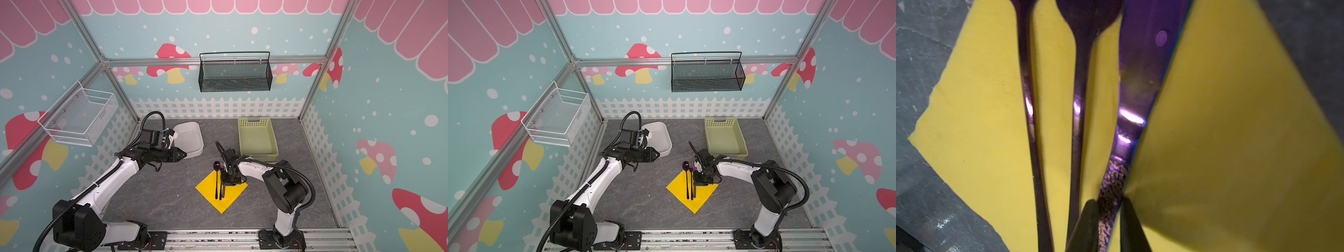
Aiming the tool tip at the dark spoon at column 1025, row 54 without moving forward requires 3 cm to the left and 7 cm up.
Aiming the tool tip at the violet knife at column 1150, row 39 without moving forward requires 1 cm to the right and 8 cm up.
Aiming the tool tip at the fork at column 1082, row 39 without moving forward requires 1 cm to the left and 7 cm up.
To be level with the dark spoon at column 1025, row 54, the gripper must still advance 2 cm.
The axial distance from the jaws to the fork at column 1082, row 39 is 1 cm.
